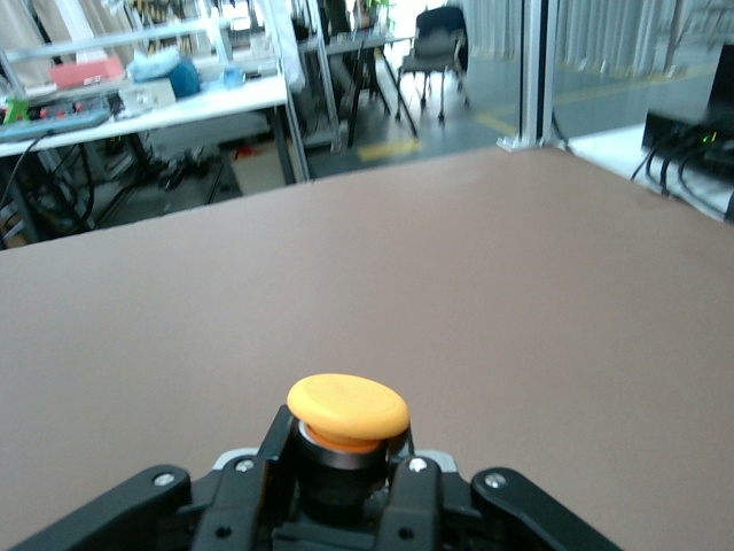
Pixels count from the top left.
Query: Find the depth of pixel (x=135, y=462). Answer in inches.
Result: 10.6 in.
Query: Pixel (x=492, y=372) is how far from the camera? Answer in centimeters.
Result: 28.8 cm.
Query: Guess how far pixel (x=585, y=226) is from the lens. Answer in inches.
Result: 16.9 in.
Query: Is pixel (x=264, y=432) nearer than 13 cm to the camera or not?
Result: Nope.
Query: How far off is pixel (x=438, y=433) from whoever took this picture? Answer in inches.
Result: 10.1 in.
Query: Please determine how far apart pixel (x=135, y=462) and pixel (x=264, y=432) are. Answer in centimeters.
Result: 8.0 cm.
